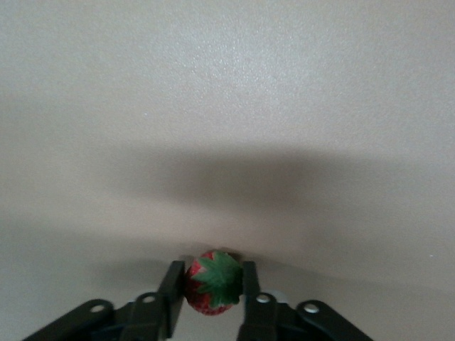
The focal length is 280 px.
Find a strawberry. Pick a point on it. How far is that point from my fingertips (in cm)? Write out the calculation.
Where the fingertips would meet: pixel (212, 277), depth ≈ 16.4 cm
Strawberry: pixel (214, 275), depth ≈ 14.2 cm
Forward = object depth − fingertip depth = 14.2 − 16.4 = -2.2 cm
Right of the fingertips ≈ 0.2 cm
Down from the fingertips ≈ -1.0 cm
Total distance = √(forward² + right² + down²) = √((-2.2)² + 0.2² + (-1.0)²) = 2.4 cm
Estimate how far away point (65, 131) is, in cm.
15.7
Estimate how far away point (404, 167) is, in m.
0.143
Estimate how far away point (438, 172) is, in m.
0.142
